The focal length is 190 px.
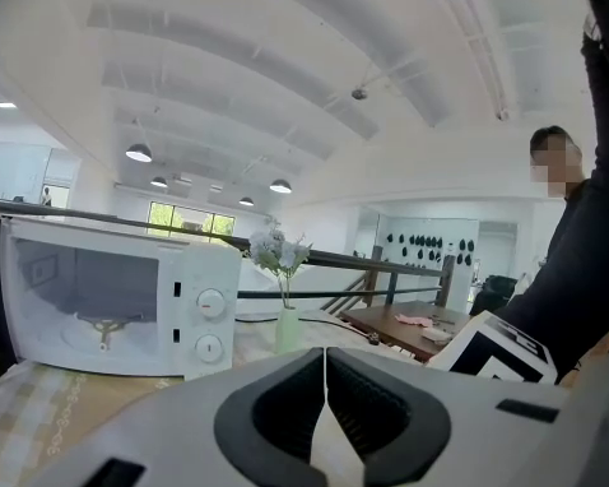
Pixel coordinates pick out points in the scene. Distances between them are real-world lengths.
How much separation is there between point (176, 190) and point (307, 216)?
4.040 m

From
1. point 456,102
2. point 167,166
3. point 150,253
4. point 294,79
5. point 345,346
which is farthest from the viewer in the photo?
point 167,166

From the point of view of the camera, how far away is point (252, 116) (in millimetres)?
3567

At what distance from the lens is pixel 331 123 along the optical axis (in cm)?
346.5

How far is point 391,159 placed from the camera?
3.248m

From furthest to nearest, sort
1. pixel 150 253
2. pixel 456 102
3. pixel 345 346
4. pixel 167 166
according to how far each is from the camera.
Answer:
pixel 167 166 → pixel 456 102 → pixel 345 346 → pixel 150 253

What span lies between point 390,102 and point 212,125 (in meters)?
3.588

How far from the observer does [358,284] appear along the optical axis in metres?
3.324

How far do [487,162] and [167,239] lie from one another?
3.407 m

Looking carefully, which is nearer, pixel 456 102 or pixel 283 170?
pixel 456 102

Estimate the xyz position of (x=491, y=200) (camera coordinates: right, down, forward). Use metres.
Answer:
(2.546, -0.644, 1.956)

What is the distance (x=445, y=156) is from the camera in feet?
8.045

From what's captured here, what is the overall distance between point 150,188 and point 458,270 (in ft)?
27.190

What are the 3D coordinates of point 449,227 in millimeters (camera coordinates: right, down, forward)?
(3203, -402, 3629)

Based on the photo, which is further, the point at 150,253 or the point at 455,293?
the point at 455,293

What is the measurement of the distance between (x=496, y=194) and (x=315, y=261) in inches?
107.23

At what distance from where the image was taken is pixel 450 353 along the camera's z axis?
0.094m

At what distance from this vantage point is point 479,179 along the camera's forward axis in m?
2.017

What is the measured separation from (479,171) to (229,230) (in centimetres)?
630.8

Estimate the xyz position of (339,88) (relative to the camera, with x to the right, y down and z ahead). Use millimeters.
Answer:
(510, -2522, 2657)

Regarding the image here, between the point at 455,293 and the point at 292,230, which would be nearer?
the point at 455,293

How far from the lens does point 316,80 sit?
2613 mm

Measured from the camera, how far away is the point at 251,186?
19.874ft
